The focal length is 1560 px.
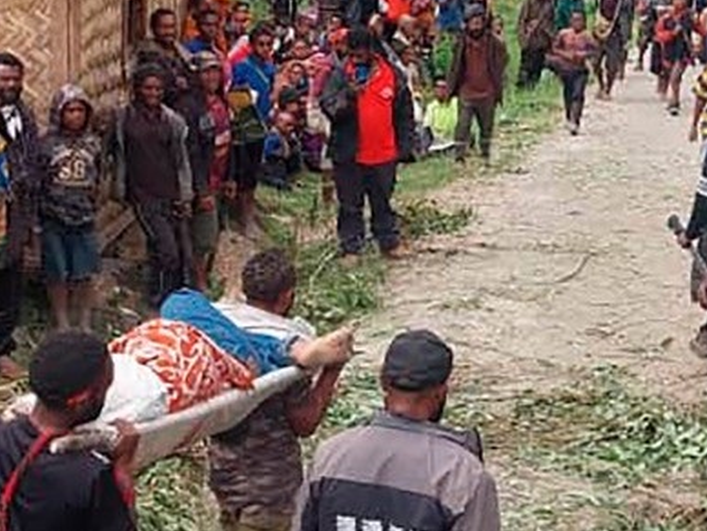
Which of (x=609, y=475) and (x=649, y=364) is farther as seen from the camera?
(x=649, y=364)

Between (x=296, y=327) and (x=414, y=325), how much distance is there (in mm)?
4297

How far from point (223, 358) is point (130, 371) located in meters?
0.37

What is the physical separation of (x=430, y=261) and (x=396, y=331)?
1.60 m

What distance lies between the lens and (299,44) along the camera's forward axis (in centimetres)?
1442

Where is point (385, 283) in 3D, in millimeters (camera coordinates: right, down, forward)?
(216, 119, 10354)

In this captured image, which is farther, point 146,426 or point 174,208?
point 174,208

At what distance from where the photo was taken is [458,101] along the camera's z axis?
1390cm

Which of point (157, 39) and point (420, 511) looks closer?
point (420, 511)

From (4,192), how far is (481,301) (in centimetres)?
310

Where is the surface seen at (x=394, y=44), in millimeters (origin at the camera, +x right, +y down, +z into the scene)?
(423, -2267, 16022)

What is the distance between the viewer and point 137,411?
4.58m

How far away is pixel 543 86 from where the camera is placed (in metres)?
18.2

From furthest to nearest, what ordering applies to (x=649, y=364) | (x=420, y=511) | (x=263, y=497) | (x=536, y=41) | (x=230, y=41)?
(x=536, y=41)
(x=230, y=41)
(x=649, y=364)
(x=263, y=497)
(x=420, y=511)

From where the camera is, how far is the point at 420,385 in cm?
399

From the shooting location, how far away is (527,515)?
6932 millimetres

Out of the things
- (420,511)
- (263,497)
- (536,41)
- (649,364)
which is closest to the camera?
(420,511)

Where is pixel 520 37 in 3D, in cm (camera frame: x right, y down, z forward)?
(197, -270, 1829)

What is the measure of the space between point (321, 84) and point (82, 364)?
23.1ft

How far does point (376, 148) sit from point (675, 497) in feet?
13.7

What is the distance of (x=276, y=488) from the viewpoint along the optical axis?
5350 millimetres

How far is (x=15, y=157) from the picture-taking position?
8401 mm

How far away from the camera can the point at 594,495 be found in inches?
282
